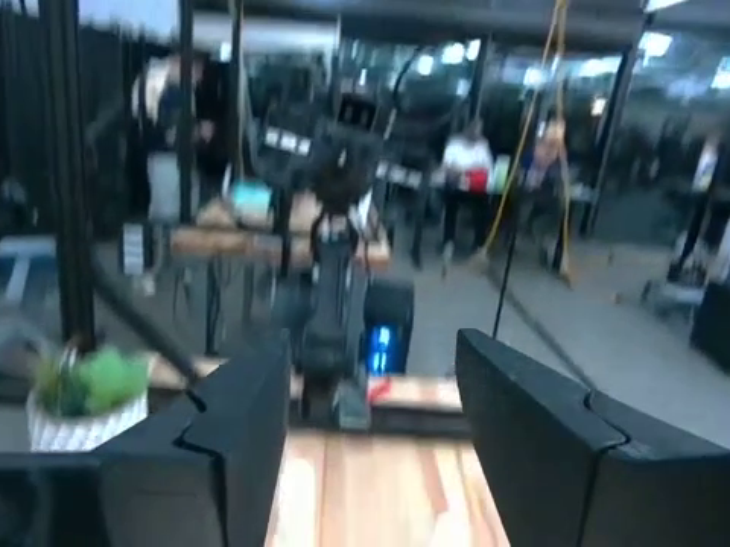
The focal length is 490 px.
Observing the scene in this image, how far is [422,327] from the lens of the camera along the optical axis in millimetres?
3048

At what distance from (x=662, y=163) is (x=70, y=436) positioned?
14.347 ft

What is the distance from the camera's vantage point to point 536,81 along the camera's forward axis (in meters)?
3.633

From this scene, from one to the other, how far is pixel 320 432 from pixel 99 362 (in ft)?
1.123

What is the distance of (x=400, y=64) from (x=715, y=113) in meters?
2.357

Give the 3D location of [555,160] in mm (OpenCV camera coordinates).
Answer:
(1456, -868, 3855)

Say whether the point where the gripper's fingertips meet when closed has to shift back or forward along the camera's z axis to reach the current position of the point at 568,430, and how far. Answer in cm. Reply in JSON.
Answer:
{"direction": "back", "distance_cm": 4.3}

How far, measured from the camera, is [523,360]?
0.089m

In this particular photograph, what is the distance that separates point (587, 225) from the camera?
4096mm

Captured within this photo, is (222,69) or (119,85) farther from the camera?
(222,69)

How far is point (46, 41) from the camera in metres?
0.567

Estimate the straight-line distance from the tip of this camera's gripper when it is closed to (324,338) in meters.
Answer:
0.627

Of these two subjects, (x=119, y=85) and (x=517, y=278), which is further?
(x=517, y=278)

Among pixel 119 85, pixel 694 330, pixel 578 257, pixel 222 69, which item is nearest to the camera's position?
pixel 119 85

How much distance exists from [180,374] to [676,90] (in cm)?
420.2

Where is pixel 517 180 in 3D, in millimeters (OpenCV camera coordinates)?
(1176, -723, 3885)

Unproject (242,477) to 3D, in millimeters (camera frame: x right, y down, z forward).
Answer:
(-17, 28, 67)

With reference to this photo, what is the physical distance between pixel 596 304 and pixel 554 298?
30.2cm

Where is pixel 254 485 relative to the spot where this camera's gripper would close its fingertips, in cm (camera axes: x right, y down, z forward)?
(-2.1, 1.3, -3.6)

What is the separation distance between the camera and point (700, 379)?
2803 mm

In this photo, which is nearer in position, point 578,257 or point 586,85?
point 586,85

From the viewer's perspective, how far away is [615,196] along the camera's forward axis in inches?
157.49

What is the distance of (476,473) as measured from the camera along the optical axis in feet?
2.349

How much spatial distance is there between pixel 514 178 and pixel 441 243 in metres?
0.755

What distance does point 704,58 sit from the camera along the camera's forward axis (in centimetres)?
364.1

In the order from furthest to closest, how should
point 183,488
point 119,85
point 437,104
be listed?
point 437,104 > point 119,85 > point 183,488

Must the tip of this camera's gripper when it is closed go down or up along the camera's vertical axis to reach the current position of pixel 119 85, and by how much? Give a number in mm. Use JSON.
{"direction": "up", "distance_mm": 716}
